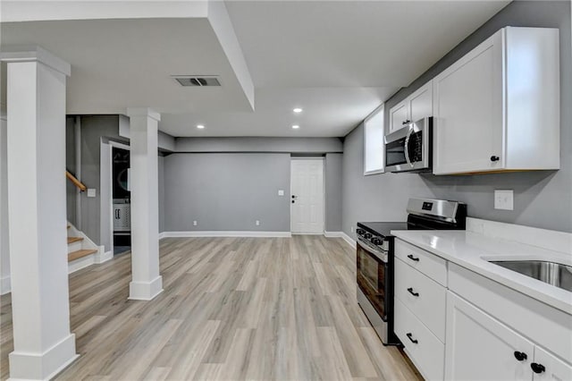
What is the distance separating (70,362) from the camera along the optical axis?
1892 millimetres

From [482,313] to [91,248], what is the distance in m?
5.19

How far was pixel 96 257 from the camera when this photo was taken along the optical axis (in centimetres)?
436

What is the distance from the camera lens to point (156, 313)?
2650 millimetres

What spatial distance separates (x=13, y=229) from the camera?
169 cm

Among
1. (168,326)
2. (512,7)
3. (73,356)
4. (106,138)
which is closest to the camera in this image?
(512,7)

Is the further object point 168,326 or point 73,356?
point 168,326

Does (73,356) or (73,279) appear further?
(73,279)

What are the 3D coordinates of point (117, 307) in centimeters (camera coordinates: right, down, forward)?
(-175, 121, 278)

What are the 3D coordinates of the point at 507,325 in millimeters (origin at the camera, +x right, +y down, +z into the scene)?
(859, 522, 1036)

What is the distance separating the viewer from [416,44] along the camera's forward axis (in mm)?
2115

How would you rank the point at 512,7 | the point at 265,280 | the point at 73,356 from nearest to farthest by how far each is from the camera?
the point at 512,7 < the point at 73,356 < the point at 265,280

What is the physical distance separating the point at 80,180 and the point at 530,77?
5544 mm

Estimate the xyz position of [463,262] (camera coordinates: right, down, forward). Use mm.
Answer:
(834, 338, 1255)

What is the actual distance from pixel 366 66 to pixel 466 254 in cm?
187

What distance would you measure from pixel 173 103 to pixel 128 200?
4.32 metres

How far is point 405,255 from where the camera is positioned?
191 centimetres

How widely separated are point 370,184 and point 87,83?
12.9 feet

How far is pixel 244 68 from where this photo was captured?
242cm

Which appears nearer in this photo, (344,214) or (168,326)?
(168,326)

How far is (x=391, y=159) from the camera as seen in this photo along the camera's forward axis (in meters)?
2.79

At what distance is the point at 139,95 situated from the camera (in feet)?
8.44

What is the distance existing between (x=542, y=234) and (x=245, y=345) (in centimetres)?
209
